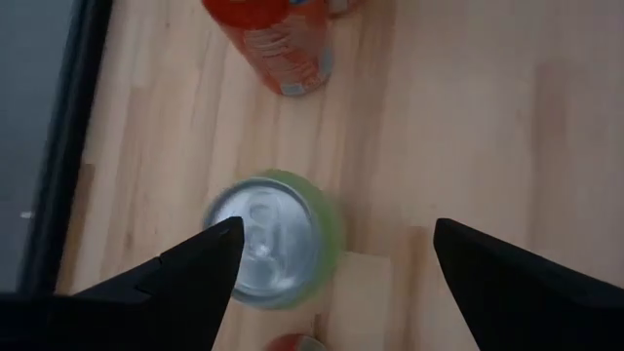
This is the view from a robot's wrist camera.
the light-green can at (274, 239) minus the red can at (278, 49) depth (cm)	-5.8
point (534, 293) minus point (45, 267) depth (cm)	-20.7
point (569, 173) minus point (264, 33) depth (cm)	5.4
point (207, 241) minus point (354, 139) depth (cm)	-17.2
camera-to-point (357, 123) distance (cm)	25.6
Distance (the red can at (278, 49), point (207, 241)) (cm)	14.1
